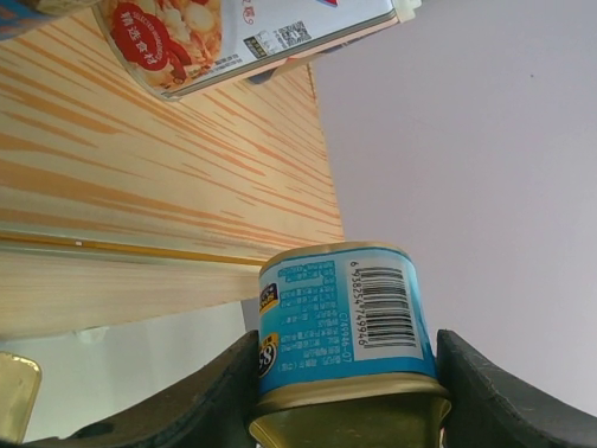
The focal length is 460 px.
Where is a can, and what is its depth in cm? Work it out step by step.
Location: (352, 408)
Endpoints: (260, 365), (435, 365)
Span in the image = 435 - 260 = 175 px
Real span ≈ 4.6 cm
Depth = focal length * real span / span in the image = 460 * 4.6 / 175 = 12.1 cm
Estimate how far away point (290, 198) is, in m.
0.331
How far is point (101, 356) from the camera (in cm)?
52.2
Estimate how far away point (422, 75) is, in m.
0.790
